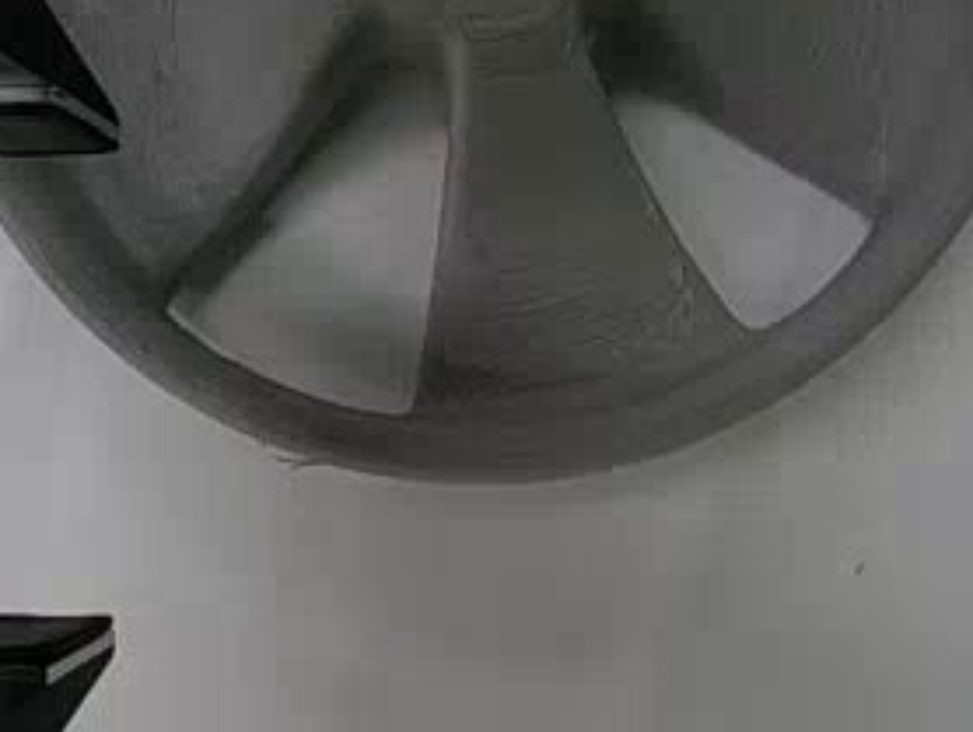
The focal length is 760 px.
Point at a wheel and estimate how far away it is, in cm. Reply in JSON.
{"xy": [859, 61], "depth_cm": 21.2}
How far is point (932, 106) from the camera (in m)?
0.200
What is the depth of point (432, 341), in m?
0.219
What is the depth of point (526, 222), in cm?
21.3
